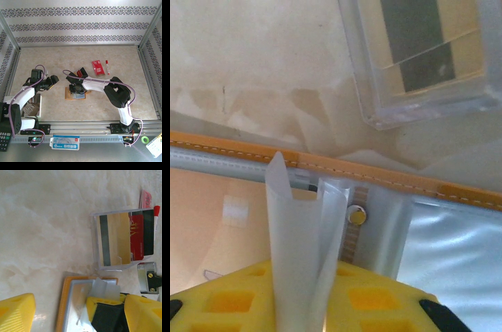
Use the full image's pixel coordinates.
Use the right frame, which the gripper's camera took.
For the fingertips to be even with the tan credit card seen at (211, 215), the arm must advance 0.3 inches.
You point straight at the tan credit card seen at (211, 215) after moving 1.2 inches left and 0.7 inches up.
